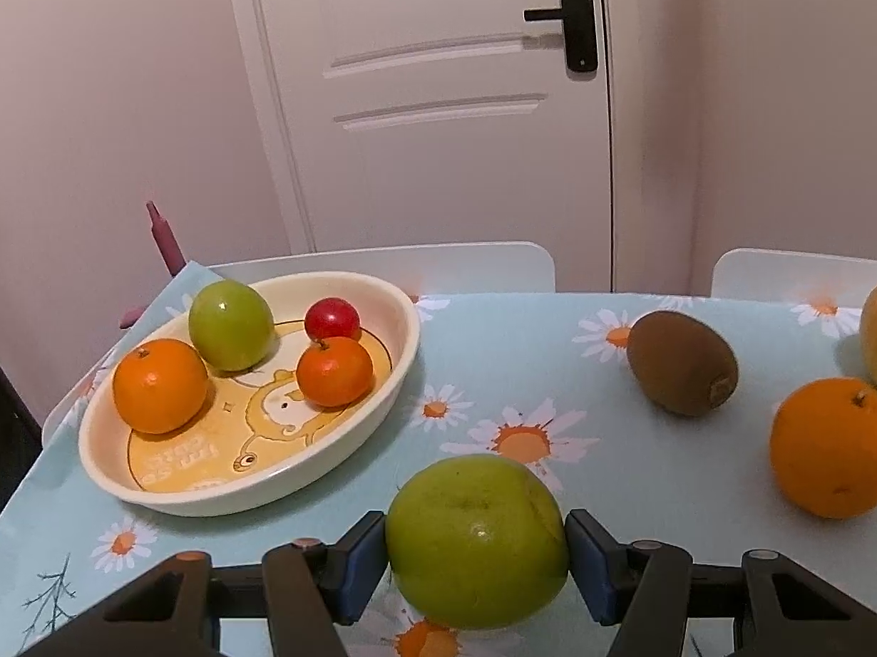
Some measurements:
**Suppose the smooth green fruit located at <474, 531> leans over sideways onto the small red fruit located at <331, 316>. Which side of the smooth green fruit located at <474, 531> should be propped, left or right, camera's view?**
left

**Suppose the small red fruit located at <331, 316> gets towed away from the smooth green fruit located at <474, 531>. Which side of the small red fruit located at <331, 316> is at the front, right or left?**
left

**Suppose someone stood far beyond both objects, looking straight back toward the camera. Which would be nearer to them, the smooth green fruit located at <474, 531> or the small red fruit located at <331, 316>?**
the small red fruit

